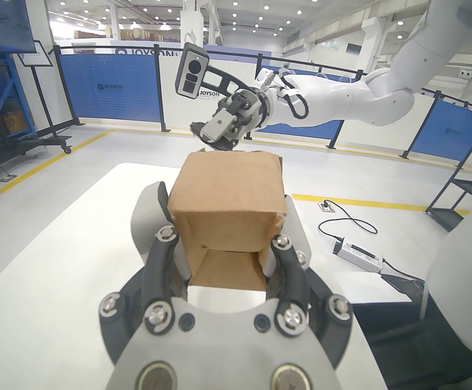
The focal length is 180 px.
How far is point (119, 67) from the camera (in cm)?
242.0
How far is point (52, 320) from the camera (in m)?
0.218
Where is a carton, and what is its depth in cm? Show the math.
Pixel: (226, 205)
Endpoints: (173, 220), (283, 221)
Apparent size = sqrt((283 - 173)**2 + (221 - 220)**2) = 110 px
Real size ~ 6.0 cm
Distance from the camera = focal length * real size / apparent size = 180 * 6.0 / 110 = 9.8 cm
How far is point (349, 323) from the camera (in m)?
0.065
